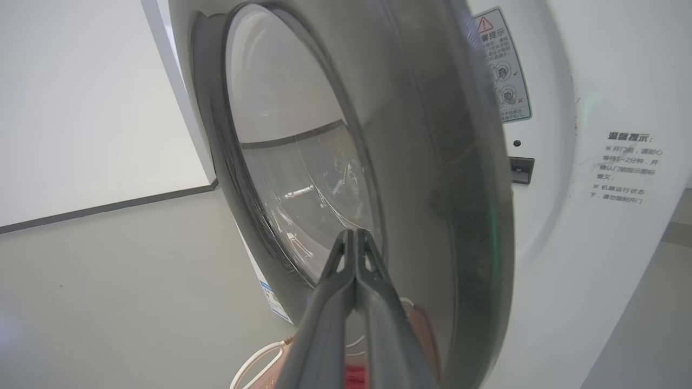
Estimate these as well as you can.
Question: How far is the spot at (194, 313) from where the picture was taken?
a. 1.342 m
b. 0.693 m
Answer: b

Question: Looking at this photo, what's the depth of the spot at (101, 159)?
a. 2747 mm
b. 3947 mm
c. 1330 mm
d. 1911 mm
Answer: c

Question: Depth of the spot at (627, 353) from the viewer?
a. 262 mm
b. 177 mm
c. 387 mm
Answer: b

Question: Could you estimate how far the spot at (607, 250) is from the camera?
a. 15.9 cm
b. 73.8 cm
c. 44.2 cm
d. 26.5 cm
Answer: a

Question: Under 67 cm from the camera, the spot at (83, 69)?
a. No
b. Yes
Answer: a

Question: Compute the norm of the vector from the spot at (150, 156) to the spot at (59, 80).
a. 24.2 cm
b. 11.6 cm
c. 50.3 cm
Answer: c

